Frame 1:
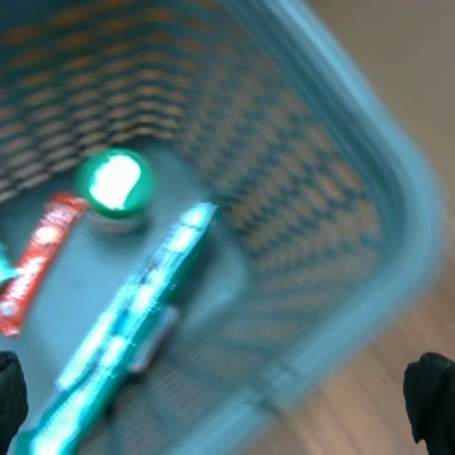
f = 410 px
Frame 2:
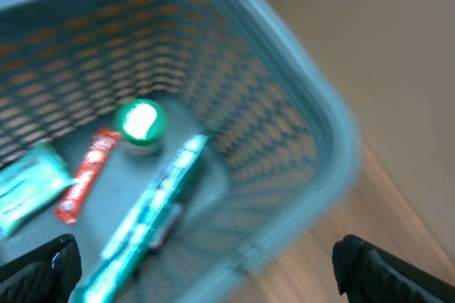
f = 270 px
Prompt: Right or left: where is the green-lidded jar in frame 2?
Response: Left.

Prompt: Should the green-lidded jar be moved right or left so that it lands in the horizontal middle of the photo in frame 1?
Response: Right.

